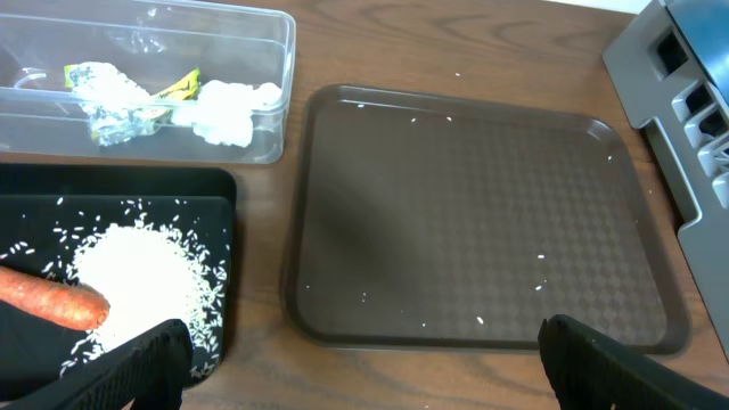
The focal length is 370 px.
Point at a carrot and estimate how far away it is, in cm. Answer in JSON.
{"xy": [62, 303], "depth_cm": 29.0}
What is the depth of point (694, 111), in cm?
43.4
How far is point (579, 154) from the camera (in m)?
0.471
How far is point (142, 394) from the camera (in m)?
0.077
